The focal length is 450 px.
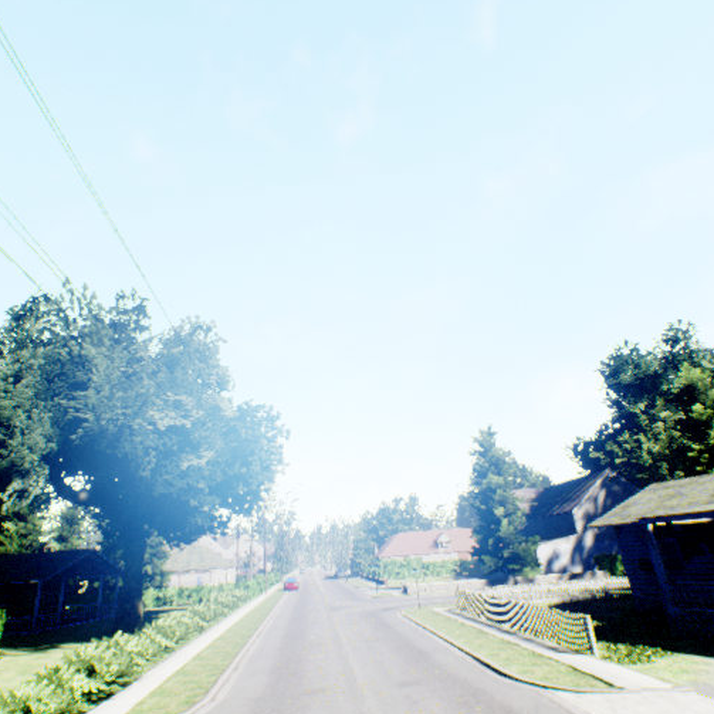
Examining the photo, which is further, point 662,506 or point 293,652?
point 662,506

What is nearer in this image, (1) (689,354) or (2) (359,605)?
(2) (359,605)

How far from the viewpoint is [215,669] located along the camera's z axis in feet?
51.3

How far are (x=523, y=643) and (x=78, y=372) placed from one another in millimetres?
26112

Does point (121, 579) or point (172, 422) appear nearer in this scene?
point (172, 422)

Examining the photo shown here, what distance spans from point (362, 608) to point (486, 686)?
22915 millimetres

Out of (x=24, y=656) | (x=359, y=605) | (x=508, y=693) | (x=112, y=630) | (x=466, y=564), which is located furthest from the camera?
(x=466, y=564)

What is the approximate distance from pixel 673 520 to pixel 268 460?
23.4 meters

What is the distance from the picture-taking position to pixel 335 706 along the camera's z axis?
1120cm

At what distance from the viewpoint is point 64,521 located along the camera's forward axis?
163 feet

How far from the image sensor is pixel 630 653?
14.9m

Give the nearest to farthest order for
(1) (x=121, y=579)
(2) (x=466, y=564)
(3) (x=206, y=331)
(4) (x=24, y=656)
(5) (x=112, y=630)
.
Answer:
(4) (x=24, y=656)
(5) (x=112, y=630)
(3) (x=206, y=331)
(1) (x=121, y=579)
(2) (x=466, y=564)

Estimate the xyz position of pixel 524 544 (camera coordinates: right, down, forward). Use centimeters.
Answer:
(1666, 1907, 4517)

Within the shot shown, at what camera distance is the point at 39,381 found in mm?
25236

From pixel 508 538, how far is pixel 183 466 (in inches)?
1340

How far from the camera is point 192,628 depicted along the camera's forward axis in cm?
2333

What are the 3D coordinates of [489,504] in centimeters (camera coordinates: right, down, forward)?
(1350, 1555, 4669)

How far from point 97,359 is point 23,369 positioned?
12.2 feet

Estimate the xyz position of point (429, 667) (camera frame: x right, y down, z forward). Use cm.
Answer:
(240, 1053, 1464)

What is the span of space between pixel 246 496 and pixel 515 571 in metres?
28.4

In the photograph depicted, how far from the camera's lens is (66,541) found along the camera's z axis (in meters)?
49.3

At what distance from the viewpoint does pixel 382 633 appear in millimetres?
21597

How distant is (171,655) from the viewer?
61.6 feet
